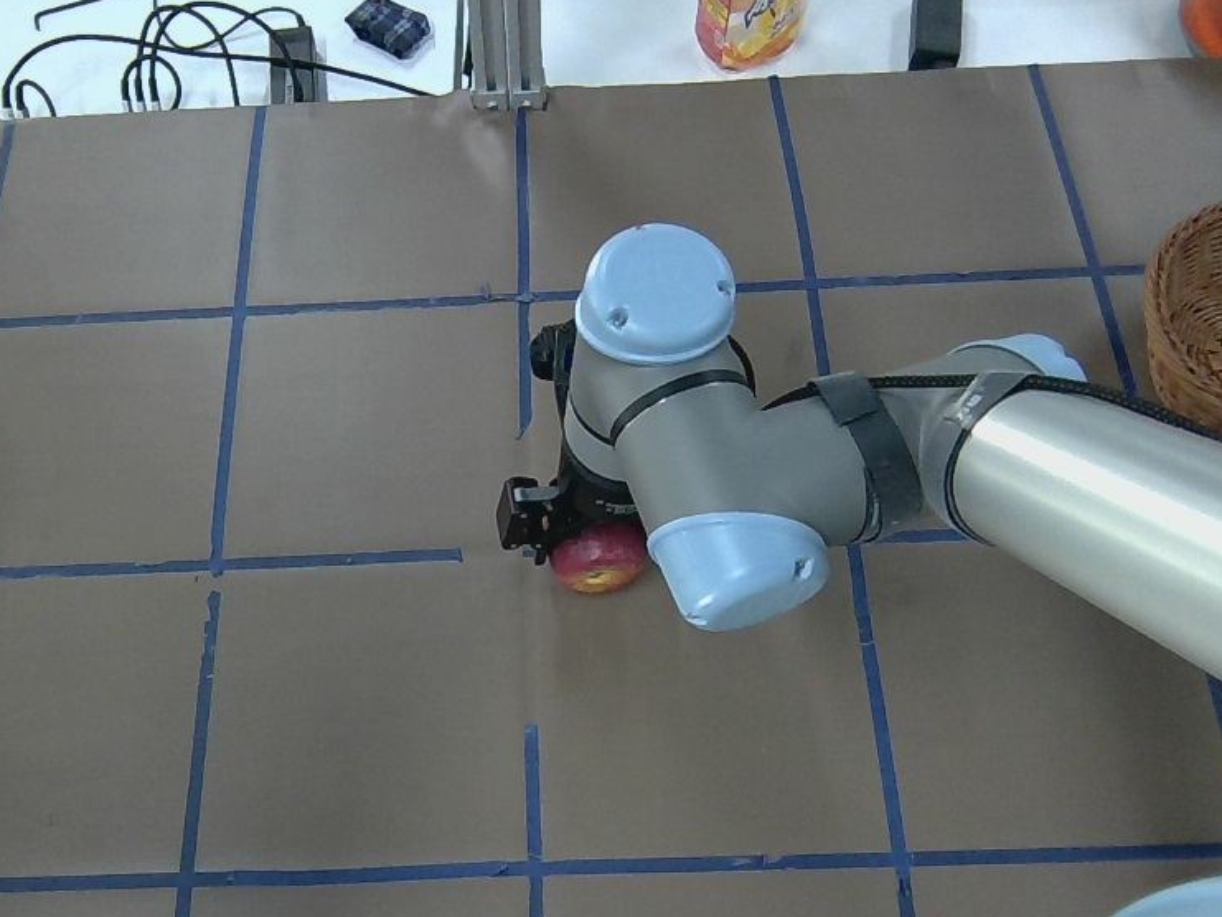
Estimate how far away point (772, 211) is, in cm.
100.2
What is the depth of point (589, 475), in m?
0.698
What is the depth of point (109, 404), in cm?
96.1
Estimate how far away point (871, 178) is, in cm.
101.2
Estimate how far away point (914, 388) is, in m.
0.553
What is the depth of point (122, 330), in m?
0.991
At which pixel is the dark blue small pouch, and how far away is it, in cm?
(394, 30), 120.8 cm
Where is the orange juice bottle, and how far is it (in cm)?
(739, 22), 116.2 cm
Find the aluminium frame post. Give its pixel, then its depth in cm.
(505, 14), 97.6 cm
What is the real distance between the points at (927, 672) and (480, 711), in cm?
32.3
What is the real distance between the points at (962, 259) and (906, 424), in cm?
51.2
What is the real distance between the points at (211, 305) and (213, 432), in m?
0.129
